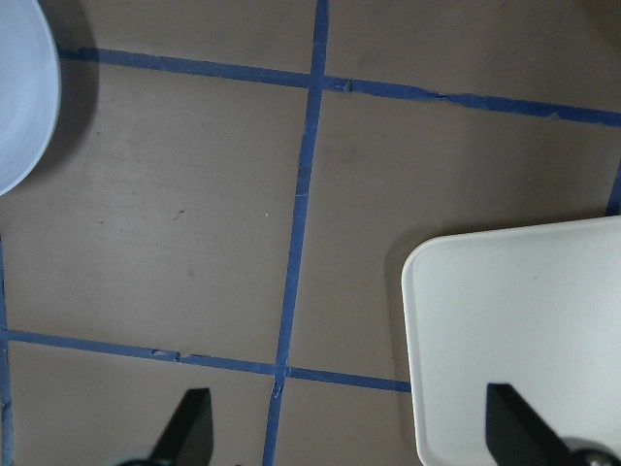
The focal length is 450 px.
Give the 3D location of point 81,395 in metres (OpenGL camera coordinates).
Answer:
(-0.205, -0.145, -0.401)

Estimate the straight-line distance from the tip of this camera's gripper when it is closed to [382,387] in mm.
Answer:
243

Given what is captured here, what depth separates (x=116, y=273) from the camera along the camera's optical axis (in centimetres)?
37.1

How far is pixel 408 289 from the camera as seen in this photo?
35.8 cm

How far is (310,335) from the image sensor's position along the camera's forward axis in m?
0.377

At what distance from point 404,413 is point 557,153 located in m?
0.244

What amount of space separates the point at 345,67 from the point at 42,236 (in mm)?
276

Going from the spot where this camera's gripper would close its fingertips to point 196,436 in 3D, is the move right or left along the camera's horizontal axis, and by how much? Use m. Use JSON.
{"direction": "left", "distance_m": 0.045}

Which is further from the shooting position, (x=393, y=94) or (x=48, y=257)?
(x=48, y=257)

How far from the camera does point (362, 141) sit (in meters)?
0.337

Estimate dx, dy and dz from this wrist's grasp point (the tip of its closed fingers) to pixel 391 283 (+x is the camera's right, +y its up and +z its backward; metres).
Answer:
(0.052, 0.017, -0.203)

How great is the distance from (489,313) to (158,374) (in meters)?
0.283

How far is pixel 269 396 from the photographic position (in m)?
0.393

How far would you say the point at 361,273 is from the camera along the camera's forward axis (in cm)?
36.2

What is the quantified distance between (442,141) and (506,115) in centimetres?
4.8

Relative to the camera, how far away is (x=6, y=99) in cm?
34.0

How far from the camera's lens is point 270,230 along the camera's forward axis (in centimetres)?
35.7

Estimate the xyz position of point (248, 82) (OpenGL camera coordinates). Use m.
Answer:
(-0.047, 0.110, -0.330)

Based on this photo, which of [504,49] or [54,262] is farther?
[54,262]

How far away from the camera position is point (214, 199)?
0.353 m

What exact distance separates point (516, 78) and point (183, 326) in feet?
1.057

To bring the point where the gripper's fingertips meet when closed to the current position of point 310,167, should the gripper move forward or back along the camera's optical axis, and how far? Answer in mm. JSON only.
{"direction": "forward", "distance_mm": 183}

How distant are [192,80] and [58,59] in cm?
9.2

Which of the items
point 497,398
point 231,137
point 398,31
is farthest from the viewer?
point 231,137

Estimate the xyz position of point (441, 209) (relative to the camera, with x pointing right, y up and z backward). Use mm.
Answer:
(99, 18, -346)

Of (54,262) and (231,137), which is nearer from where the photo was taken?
(231,137)

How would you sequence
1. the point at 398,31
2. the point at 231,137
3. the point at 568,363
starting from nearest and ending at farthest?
the point at 398,31 → the point at 231,137 → the point at 568,363
